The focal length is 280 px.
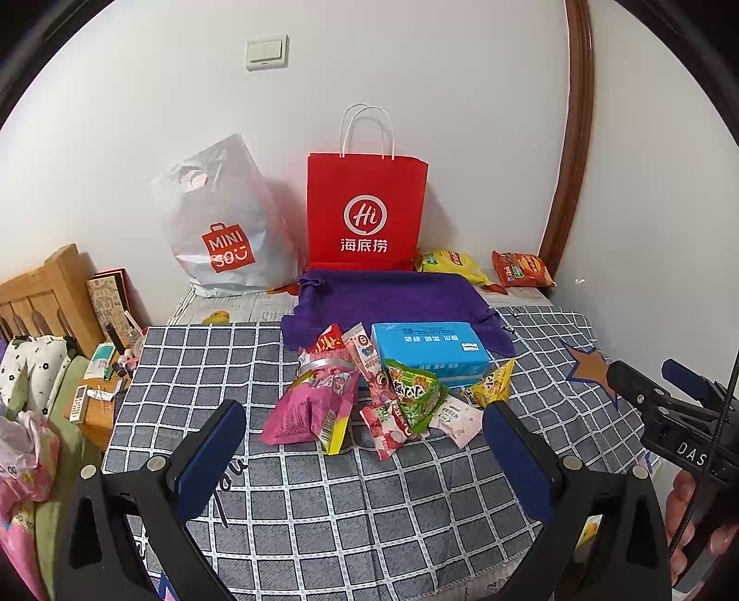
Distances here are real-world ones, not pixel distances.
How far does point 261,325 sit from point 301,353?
0.431 feet

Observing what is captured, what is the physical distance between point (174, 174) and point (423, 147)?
1.701 feet

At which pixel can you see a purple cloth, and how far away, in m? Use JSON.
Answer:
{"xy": [393, 301], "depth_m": 0.563}

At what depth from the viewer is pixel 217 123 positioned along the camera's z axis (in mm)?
440

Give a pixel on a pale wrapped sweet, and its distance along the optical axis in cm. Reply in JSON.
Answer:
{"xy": [455, 418], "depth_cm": 31.0}

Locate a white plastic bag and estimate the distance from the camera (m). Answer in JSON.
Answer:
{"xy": [221, 227], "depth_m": 0.454}

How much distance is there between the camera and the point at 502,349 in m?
0.456

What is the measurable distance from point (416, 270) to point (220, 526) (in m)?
0.607

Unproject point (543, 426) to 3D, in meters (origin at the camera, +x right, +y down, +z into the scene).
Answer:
(0.251, 0.148, 0.324)

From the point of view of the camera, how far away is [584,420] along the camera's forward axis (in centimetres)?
32.5

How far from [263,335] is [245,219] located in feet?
0.692

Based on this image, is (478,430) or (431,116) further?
(431,116)

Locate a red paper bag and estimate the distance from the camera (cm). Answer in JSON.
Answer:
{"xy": [366, 213], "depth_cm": 53.0}

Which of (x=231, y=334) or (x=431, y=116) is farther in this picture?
(x=431, y=116)

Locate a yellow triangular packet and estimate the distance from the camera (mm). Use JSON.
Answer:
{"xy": [492, 386], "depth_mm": 321}

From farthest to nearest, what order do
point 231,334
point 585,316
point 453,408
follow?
point 585,316 → point 231,334 → point 453,408

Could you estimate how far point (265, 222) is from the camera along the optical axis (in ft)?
1.559

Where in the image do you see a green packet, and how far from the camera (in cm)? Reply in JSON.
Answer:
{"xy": [410, 393], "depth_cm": 30.2}

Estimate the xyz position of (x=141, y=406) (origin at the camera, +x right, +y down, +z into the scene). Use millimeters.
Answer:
(-319, 120, 298)

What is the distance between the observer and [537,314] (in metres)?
0.565

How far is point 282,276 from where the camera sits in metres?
0.571

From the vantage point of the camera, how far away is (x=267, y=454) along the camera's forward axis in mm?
282

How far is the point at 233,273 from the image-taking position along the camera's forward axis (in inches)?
20.37
